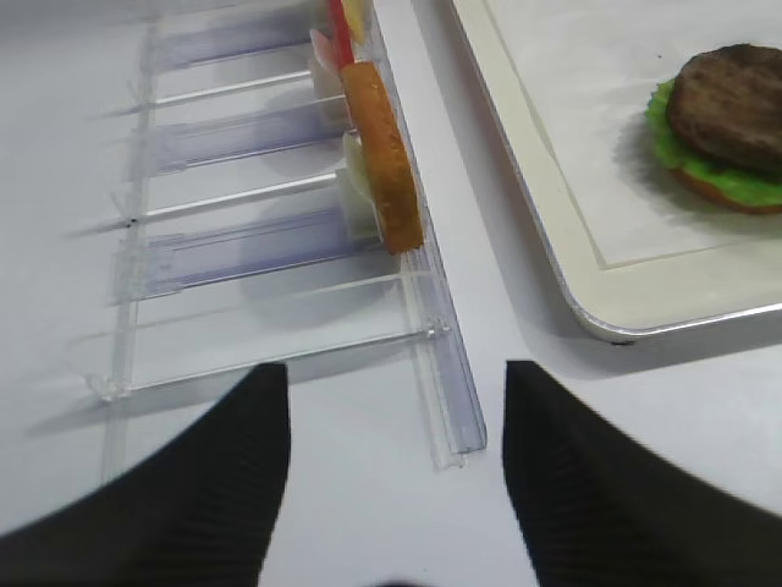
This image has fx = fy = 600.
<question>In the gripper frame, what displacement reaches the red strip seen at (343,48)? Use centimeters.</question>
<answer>2.9 cm left, then 5.9 cm up, then 30.2 cm forward.</answer>
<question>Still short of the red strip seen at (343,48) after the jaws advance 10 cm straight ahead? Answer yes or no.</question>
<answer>yes</answer>
